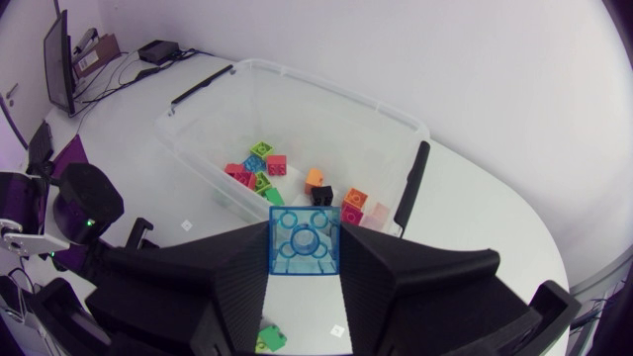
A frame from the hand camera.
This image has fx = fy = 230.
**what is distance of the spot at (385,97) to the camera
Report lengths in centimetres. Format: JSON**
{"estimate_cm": 50.3}

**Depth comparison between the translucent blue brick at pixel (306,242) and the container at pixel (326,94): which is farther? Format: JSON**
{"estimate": "container"}

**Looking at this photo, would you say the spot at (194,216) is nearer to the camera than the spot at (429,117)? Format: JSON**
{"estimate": true}

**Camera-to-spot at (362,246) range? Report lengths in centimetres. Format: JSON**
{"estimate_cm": 6.4}

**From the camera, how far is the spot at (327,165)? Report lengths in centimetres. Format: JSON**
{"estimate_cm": 35.8}

